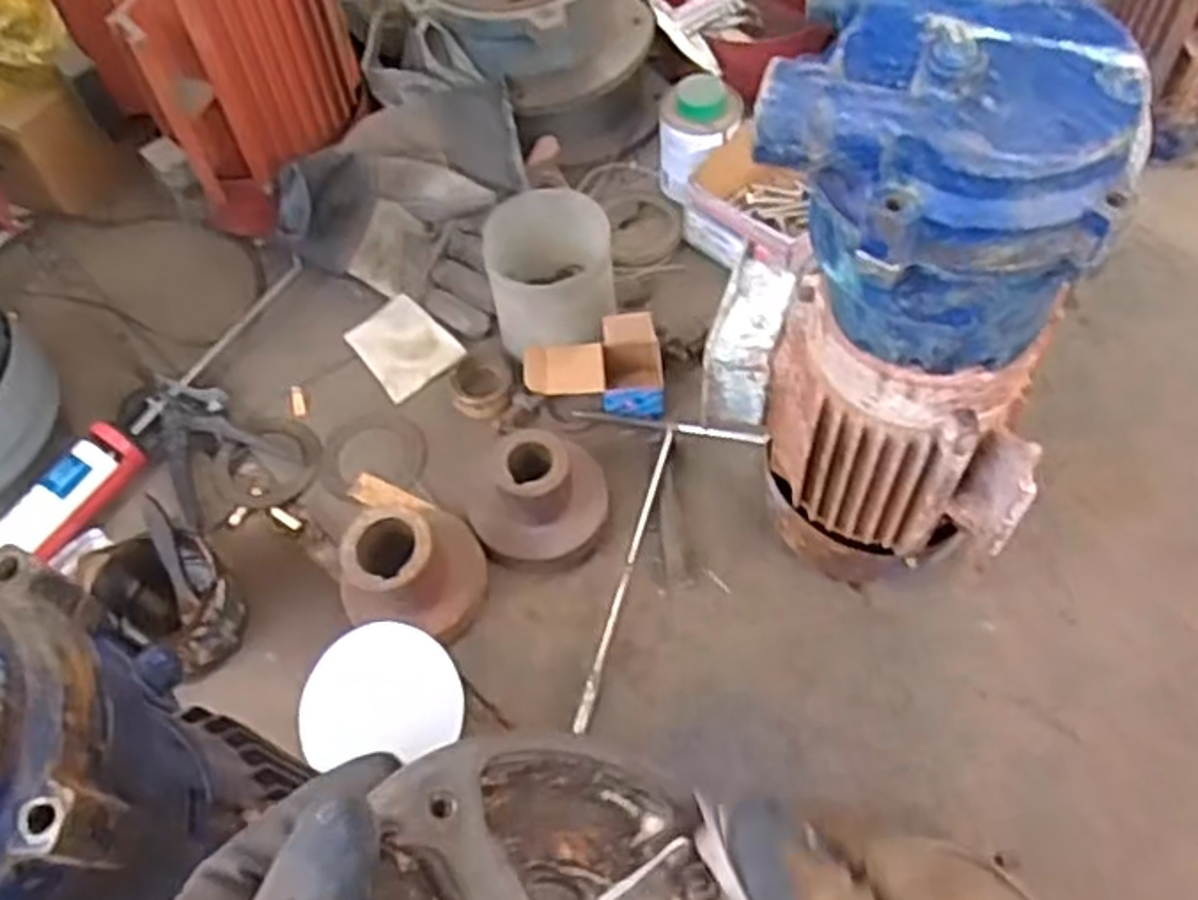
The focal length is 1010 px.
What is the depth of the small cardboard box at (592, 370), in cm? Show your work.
Edge pixels: (522, 364), (663, 365)
Actual span ~ 12.9 cm
Apparent span = sqrt((663 - 522)**2 + (365 - 364)**2) = 141 px
Distance = focal length * actual span / apparent span = 1010 * 12.9 / 141 = 92.4 cm
